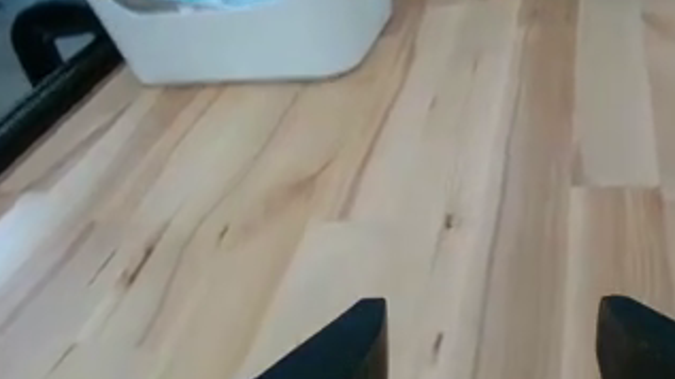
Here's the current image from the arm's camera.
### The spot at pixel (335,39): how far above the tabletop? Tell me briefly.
Its height is 0.027 metres.

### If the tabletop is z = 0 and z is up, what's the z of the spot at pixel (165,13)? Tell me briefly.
It's 0.058 metres up.

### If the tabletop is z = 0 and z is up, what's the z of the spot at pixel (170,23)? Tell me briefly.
It's 0.051 metres up.

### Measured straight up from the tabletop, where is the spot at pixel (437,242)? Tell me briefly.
Its height is 0.000 metres.

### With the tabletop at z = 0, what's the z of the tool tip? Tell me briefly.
The tips are 0.135 metres up.

